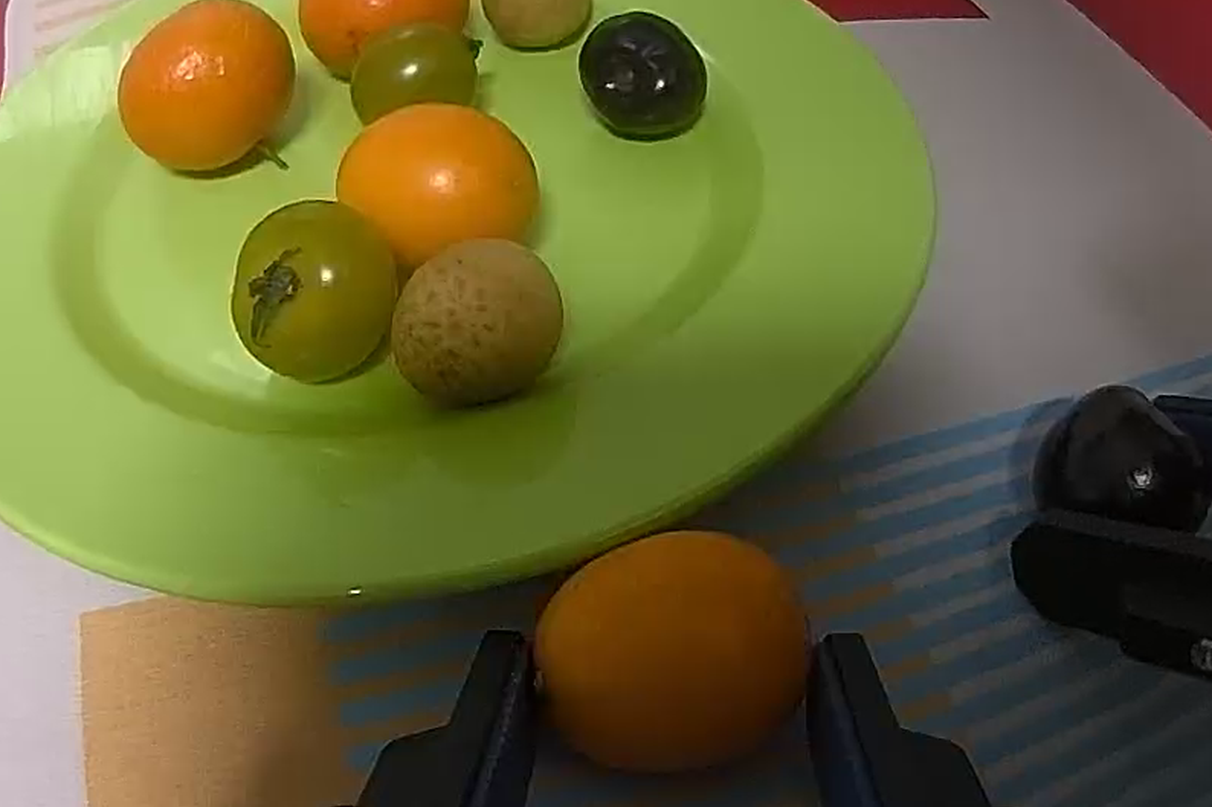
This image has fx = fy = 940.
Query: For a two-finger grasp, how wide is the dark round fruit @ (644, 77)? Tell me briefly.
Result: Around 26 millimetres across.
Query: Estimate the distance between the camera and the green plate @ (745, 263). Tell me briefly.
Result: 168 millimetres.
